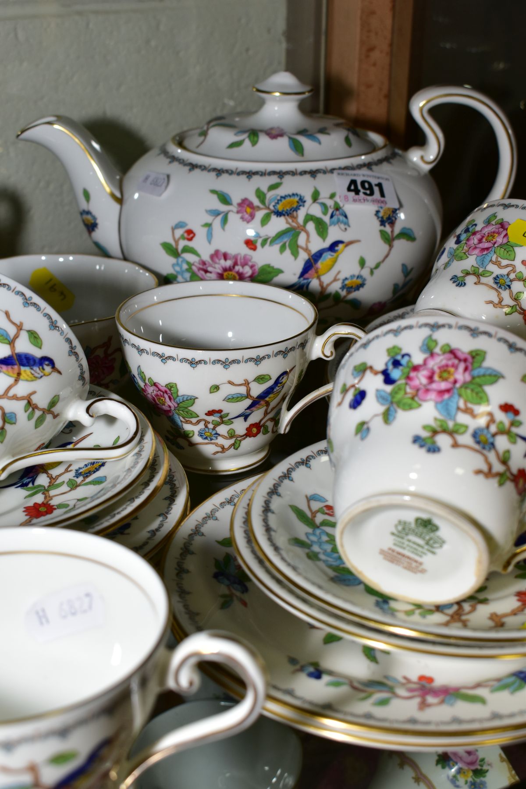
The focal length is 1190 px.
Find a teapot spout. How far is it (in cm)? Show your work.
Position in the image: (84, 177)
Edge pixels: (51, 115), (122, 256)
Size in the image = √((122 - 51)² + (256 - 115)²) = 158 px
Actual size ≈ 7.9 cm
Depth = focal length · actual size / size in the image = 1190 · 7.9 / 158 = 59.5 cm
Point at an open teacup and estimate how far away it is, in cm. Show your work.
Position in the image: (221, 365)
Edge pixels: (136, 384), (363, 332)
Size in the image = √((363 - 136)² + (384 - 332)²) = 233 px
Actual size ≈ 10.2 cm
Depth = focal length · actual size / size in the image = 1190 · 10.2 / 233 = 52.1 cm
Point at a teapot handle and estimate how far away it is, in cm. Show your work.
Position in the image: (437, 136)
Edge pixels: (412, 97), (516, 167)
Size in the image = √((516 - 412)² + (167 - 97)²) = 125 px
Actual size ≈ 6.2 cm
Depth = focal length · actual size / size in the image = 1190 · 6.2 / 125 = 59.0 cm
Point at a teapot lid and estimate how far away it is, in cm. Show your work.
Position in the image: (278, 129)
Edge pixels: (173, 139), (366, 133)
Size in the image = √((366 - 173)² + (139 - 133)²) = 193 px
Actual size ≈ 9.5 cm
Depth = focal length · actual size / size in the image = 1190 · 9.5 / 193 = 58.6 cm
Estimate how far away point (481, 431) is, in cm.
41.0
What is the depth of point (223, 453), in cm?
52.9
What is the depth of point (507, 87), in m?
0.644
